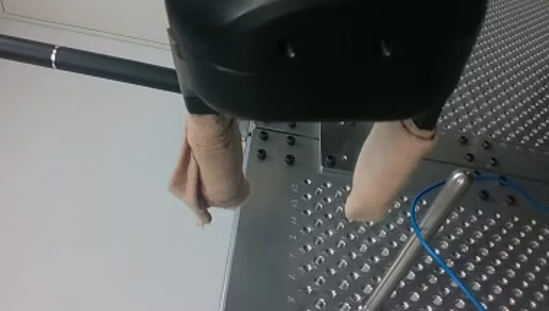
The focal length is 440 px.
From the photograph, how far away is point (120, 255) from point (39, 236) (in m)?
0.218

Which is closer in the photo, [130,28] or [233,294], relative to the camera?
[233,294]

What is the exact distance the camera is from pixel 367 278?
1.204 feet

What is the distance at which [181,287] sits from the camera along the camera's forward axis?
1.150 metres

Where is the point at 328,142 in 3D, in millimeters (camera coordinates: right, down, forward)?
(59, -14, 480)

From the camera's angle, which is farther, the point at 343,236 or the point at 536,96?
the point at 536,96

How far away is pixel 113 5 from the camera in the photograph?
65.02 inches

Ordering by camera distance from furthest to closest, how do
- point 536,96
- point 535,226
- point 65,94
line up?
point 65,94
point 536,96
point 535,226

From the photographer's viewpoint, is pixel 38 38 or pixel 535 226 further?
pixel 38 38

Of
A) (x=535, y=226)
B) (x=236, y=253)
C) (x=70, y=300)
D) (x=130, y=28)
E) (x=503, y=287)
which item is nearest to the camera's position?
(x=236, y=253)

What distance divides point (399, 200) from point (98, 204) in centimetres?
106.2

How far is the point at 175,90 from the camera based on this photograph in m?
0.575

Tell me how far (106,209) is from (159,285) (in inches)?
11.67

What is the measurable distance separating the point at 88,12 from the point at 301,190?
61.16 inches

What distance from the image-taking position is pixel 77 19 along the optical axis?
170.0 cm

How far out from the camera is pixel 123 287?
1.121m

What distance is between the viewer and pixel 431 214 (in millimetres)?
258

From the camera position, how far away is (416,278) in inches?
14.84

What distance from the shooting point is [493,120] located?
0.585 meters

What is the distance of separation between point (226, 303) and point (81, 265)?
95.0 cm

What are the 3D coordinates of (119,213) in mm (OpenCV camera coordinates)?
(-450, 168, 1276)

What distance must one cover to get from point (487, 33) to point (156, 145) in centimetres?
107.0

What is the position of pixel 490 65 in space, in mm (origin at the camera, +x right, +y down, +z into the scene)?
(345, -143, 704)
